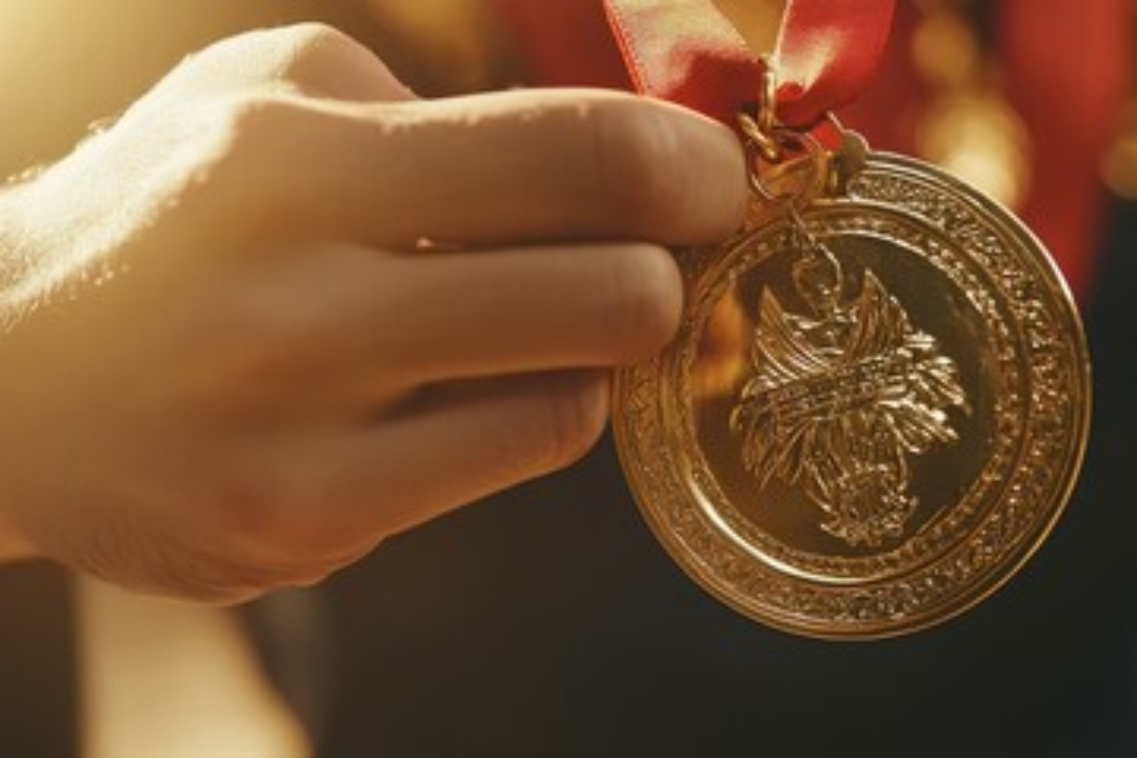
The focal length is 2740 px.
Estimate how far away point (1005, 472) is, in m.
0.369
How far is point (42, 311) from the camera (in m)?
0.337
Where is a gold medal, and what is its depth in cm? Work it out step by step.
Position in the image: (860, 399)
Endpoints: (778, 626), (942, 178)
Size in the image = √((942 - 778)² + (626 - 178)²) = 477 px
Physical size ≈ 6.4 cm
Distance from the camera = focal length × physical size / size in the image = 2740 × 6.4 / 477 = 36.8 cm
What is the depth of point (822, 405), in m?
0.366
